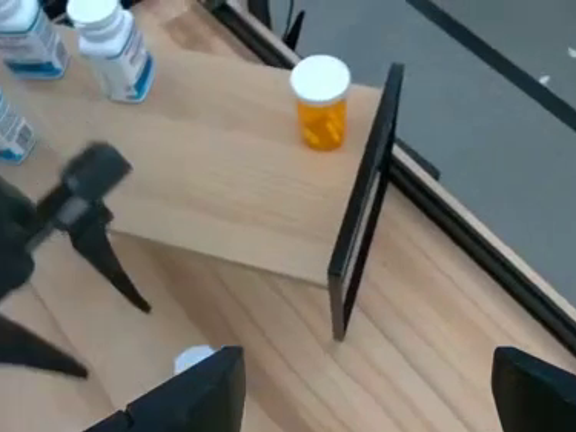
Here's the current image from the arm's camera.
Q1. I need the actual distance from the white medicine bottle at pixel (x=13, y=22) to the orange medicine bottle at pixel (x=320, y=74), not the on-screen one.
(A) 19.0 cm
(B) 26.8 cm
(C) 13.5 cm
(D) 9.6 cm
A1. B

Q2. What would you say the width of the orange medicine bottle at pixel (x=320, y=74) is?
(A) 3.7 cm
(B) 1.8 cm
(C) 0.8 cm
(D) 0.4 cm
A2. A

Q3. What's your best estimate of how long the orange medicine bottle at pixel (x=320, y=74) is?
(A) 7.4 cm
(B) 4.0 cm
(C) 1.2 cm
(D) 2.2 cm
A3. A

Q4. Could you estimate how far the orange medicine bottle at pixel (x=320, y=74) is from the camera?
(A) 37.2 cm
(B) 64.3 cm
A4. A

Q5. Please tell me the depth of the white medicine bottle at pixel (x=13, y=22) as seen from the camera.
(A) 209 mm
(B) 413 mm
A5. B

